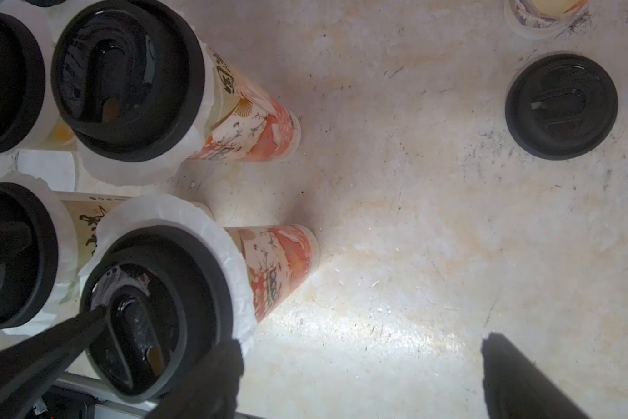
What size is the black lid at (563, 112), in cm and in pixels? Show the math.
Real size ≈ 8.9 cm
Endpoints: (545, 57), (577, 156)
Apparent size = √((577 - 545)² + (156 - 57)²) = 104 px
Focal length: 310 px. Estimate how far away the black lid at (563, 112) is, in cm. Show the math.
Distance from the camera = focal length × real size / apparent size = 310 × 8.9 / 104 = 26.5 cm
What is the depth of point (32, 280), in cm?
19.5
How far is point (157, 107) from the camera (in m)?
0.164
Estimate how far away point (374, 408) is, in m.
0.319
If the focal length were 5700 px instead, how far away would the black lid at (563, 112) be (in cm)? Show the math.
Distance from the camera = focal length × real size / apparent size = 5700 × 8.9 / 104 = 487.8 cm
